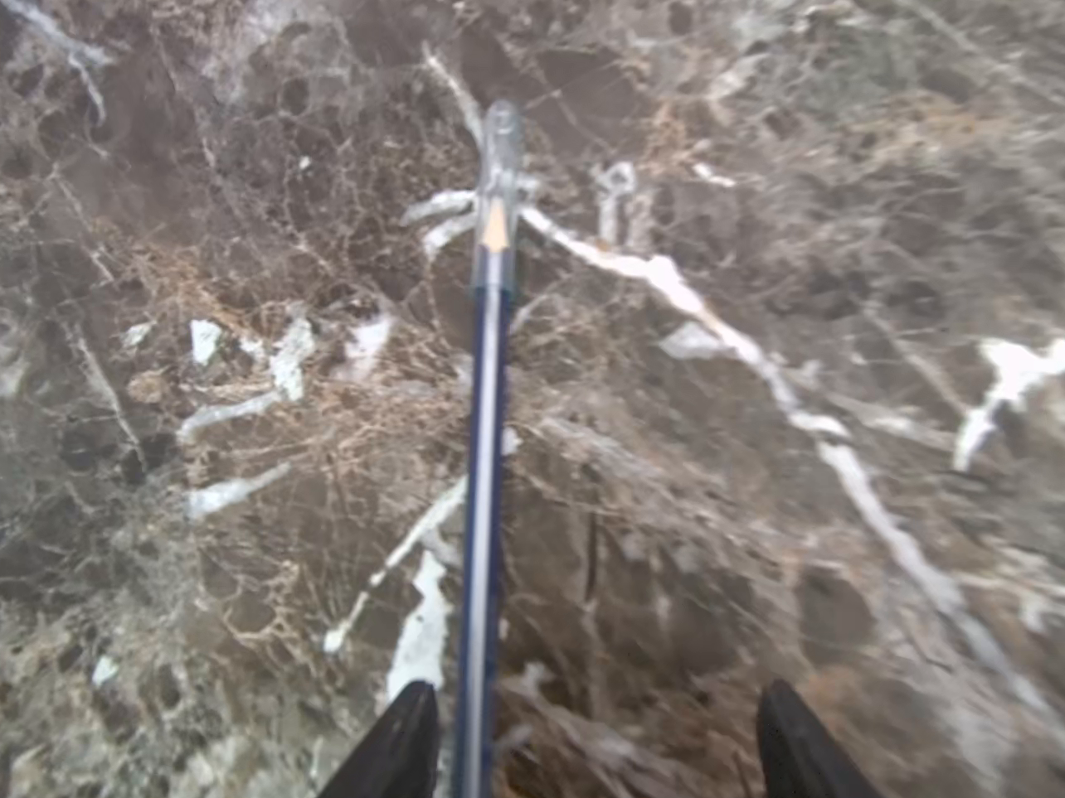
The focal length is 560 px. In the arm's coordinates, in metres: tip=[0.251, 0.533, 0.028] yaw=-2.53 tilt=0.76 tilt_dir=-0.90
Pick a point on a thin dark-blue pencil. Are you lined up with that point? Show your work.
Thin dark-blue pencil: pixel (487, 454)
Spot straight below the gripper: (597, 696)
Gap right in the picture ~ -0.024 m
Gap up in the picture ~ 0.045 m
Picture right, in the arm's axes = (cos(yaw), sin(yaw)) = (cos(-2.53), sin(-2.53)) = (-0.819, -0.574)
Picture up, in the arm's axes = (-sin(yaw), cos(yaw)) = (0.574, -0.819)
Move = gap right * picture right + gap up * picture up = -0.024 * (-0.819, -0.574) + 0.045 * (0.574, -0.819) = (0.045, -0.023) m
Goal = tip + move = (0.251, 0.533) + (0.045, -0.023) = (0.296, 0.510) m
Length of the move = sqrt(0.045**2 + (-0.023)**2) = 0.051 m
Lined up (within 0.02 m)? 0.051 >= 0.02, so no
